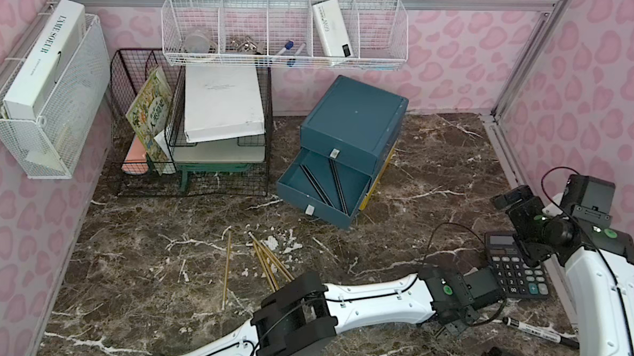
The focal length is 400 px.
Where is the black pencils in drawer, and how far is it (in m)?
(320, 192), 0.951 m
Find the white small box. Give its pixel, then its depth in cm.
(328, 13), 92.6 cm
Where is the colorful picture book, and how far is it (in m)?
(148, 115), 1.000 m
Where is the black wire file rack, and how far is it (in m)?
(177, 129), 0.949 m
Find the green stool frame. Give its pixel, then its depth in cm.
(184, 168), 97.7 cm
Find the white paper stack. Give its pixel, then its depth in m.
(220, 104), 0.904 m
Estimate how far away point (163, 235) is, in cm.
97.8
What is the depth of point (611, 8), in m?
0.85
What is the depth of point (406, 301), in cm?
59.8
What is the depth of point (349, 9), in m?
0.97
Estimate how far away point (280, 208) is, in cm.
102.4
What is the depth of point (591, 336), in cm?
45.3
